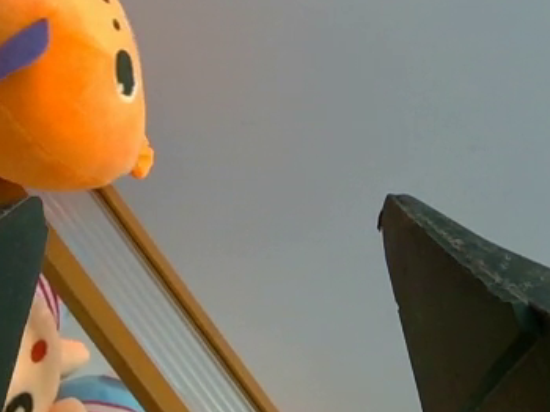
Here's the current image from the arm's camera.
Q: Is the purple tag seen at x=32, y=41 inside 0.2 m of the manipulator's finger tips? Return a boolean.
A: True
